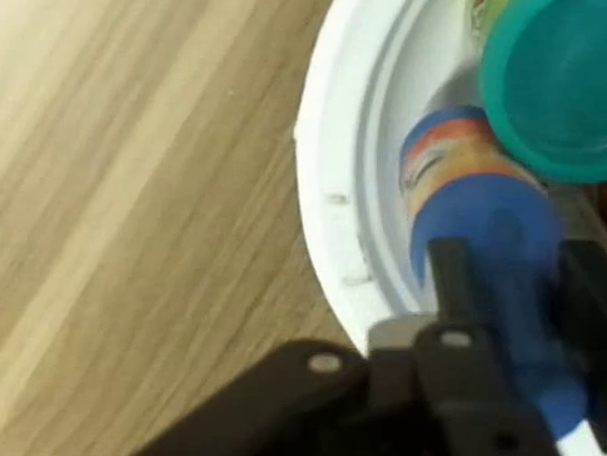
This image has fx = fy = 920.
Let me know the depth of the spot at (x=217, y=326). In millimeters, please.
Roughly 290 mm from the viewpoint.
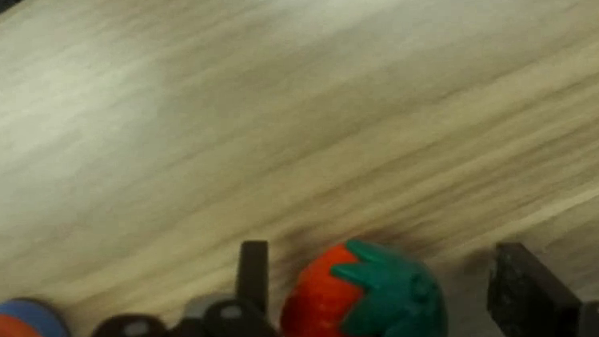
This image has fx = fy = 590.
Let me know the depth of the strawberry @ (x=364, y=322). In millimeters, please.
Roughly 148 mm from the viewpoint.
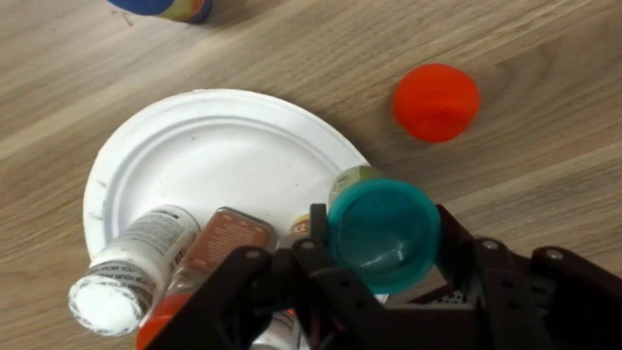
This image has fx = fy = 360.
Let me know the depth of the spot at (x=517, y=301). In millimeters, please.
Roughly 90 mm from the viewpoint.
